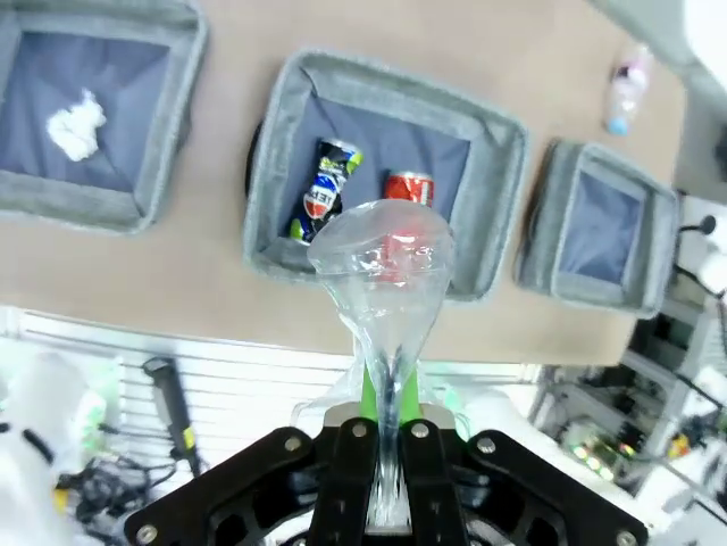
Query: Pixel 390,83 and pixel 482,231: how much farther off is the second one?
Result: 3.3 inches.
Query: Does the camera see pixel 474,445 from a shorter distance than pixel 294,96?
Result: Yep.
Query: Estimate how far pixel 482,231 lies from pixel 474,445 in the physical scene.
Result: 16.4 inches.
Query: Pixel 390,83 and pixel 89,225: distance?
Result: 13.0 inches.
Query: Pixel 89,225 vs pixel 135,489: is the first one farther from the camera?
Result: Nope.
Query: Estimate how far from the lens pixel 340,72 is.
Result: 15.4 inches.
